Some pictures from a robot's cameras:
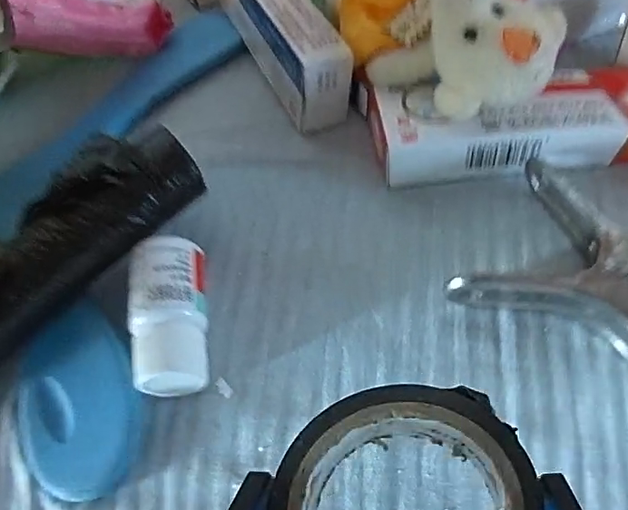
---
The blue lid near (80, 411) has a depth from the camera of 0.183 m.
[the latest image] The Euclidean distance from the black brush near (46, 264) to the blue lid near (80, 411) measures 0.053 m.
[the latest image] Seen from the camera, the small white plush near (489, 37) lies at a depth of 0.189 m.
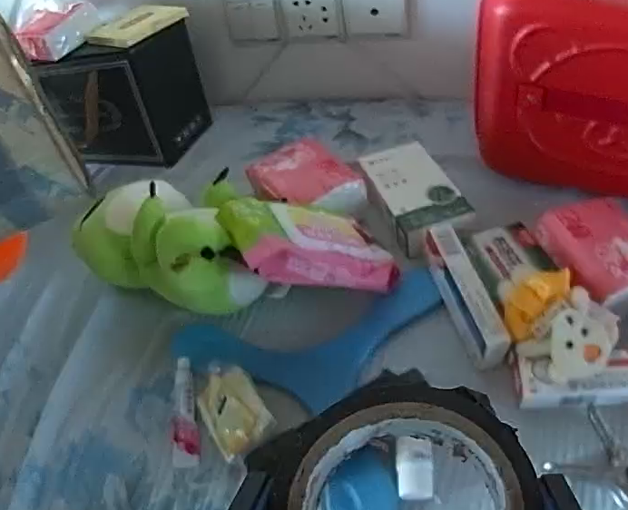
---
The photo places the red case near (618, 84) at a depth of 0.459 m.
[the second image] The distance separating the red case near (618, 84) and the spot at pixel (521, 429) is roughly 0.338 m.
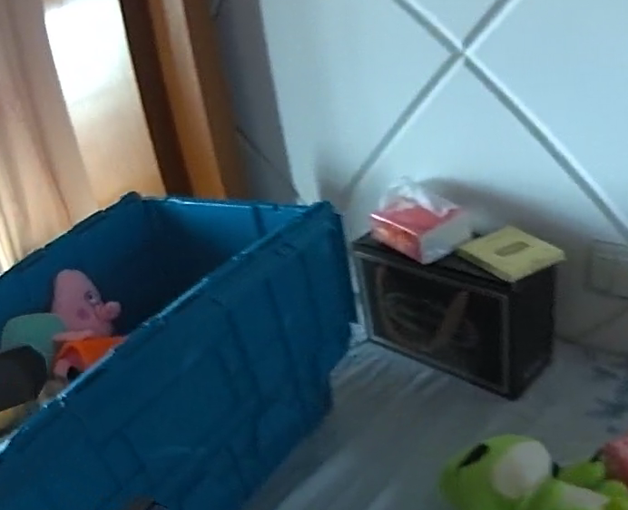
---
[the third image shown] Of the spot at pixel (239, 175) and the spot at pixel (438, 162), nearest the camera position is the spot at pixel (438, 162).
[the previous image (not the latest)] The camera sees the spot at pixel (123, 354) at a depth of 0.529 m.
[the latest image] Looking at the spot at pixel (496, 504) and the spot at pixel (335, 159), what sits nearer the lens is the spot at pixel (496, 504).
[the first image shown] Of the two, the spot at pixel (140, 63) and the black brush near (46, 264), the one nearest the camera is the black brush near (46, 264).
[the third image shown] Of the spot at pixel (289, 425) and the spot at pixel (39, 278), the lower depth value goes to the spot at pixel (289, 425).
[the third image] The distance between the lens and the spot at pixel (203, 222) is 0.803 m.
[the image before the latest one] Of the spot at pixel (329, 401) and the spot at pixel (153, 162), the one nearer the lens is the spot at pixel (329, 401).
